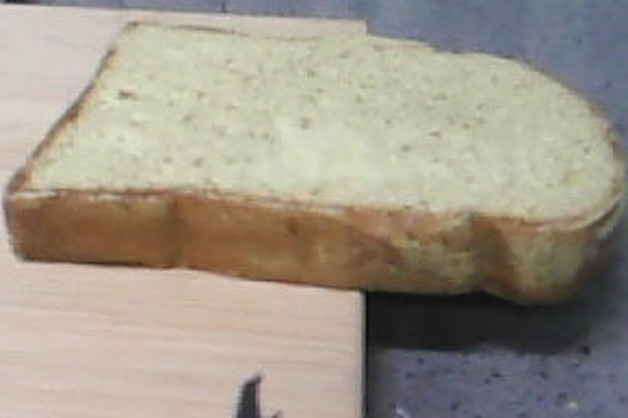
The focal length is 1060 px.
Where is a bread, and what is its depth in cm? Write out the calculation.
Pixel: (371, 163)
Opposite edges: (47, 134), (623, 186)
Apparent size = √((623 − 47)² + (186 − 134)²) = 578 px
True size ≈ 14.0 cm
Depth = focal length × true size / apparent size = 1060 × 14.0 / 578 = 25.7 cm
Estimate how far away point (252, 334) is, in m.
0.229
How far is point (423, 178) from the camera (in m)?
0.251
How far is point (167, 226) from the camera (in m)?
0.244
